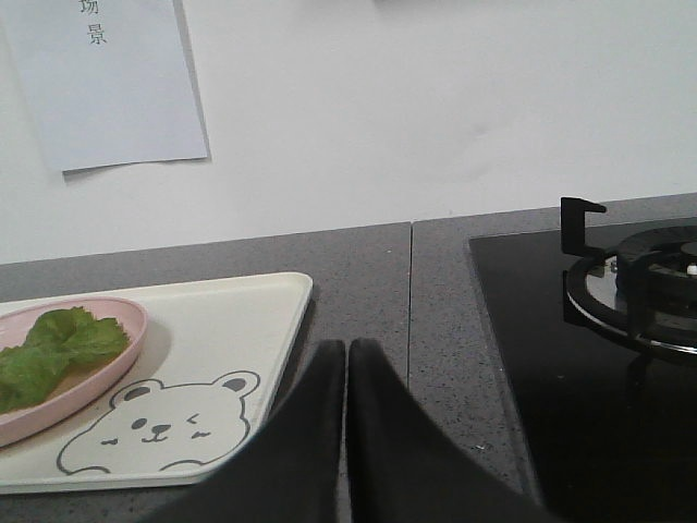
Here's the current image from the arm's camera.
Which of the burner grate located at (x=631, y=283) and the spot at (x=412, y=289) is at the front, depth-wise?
burner grate located at (x=631, y=283)
